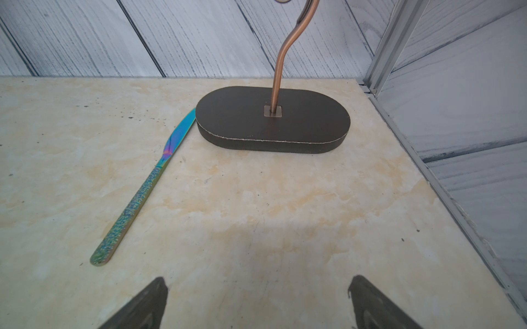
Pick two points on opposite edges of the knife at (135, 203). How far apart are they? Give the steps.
Actual span: about 18.9 cm
Endpoints: (95, 265), (195, 114)
Span in the image = sqrt((195 - 95)^2 + (265 - 114)^2) = 181 px
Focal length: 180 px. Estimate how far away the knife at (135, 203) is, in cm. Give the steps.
Distance from the camera = focal length * actual span / span in the image = 180 * 18.9 / 181 = 18.8 cm
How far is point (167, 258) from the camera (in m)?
0.157
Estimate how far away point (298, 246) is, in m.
0.168
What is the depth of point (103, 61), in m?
0.339
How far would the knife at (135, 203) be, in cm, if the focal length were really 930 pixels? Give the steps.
Distance from the camera = focal length * actual span / span in the image = 930 * 18.9 / 181 = 97.1 cm
